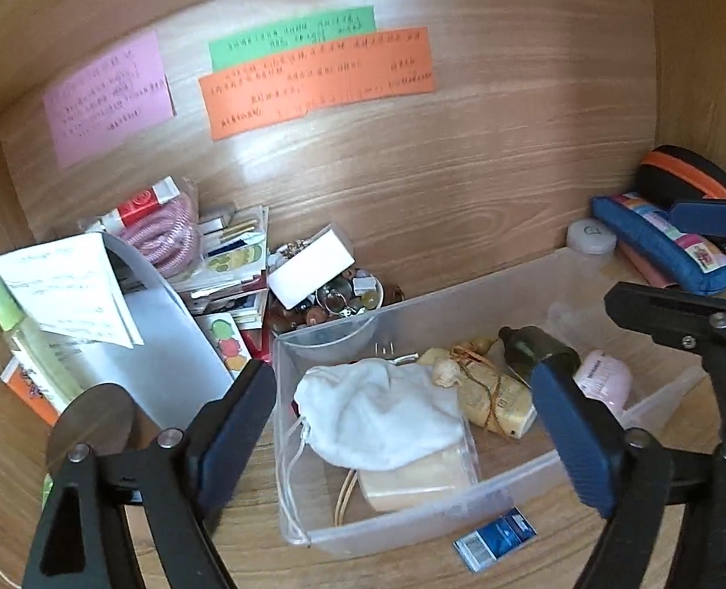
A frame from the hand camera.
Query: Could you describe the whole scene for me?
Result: A wooden shelf is crowded with small belongings, and pink, green and orange handwritten notes are stuck to its back panel. A clear plastic bin in the middle holds a white drawstring pouch, a dark green bottle and other small items, while papers, booklets and a container of trinkets sit to the left and zippered cases to the right. Black gripper parts with blue pads poke in from the edges of the view.
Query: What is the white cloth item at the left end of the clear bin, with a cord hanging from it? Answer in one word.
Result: Pouch
Query: How far off is the blue pencil case at (x=671, y=251) from whoever took this picture in m?
Result: ~0.263m
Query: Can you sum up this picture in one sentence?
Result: A robot's dark gripper fingers reach toward a cluttered wooden shelf holding a clear plastic bin of odds and ends, with handwritten notes stuck on the back panel.
